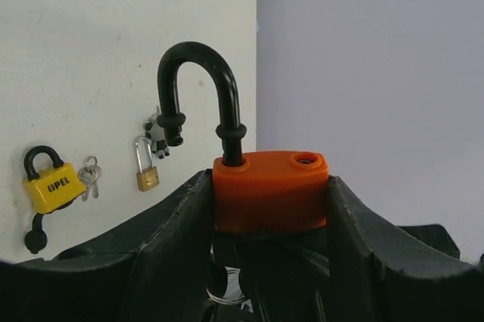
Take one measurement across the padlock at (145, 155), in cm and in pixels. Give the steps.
Physical span ≈ 7.4 cm
Endpoints: (144, 136), (148, 190)
Span in the image = √((148 − 144)² + (190 − 136)²) = 54 px
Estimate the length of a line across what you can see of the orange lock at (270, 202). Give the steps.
Physical span ≈ 3.0 cm
Endpoints: (269, 151), (272, 231)
Span in the image = √((272 − 269)² + (231 − 151)²) = 80 px
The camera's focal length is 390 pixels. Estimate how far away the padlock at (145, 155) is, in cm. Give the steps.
Distance = focal length × physical span ÷ span in the image = 390 × 7.4 ÷ 54 = 53.4 cm
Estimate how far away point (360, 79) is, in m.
0.750
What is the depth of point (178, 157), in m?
0.590
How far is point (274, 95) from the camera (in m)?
0.827
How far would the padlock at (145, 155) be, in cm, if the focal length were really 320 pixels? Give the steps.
Distance = focal length × physical span ÷ span in the image = 320 × 7.4 ÷ 54 = 43.9 cm
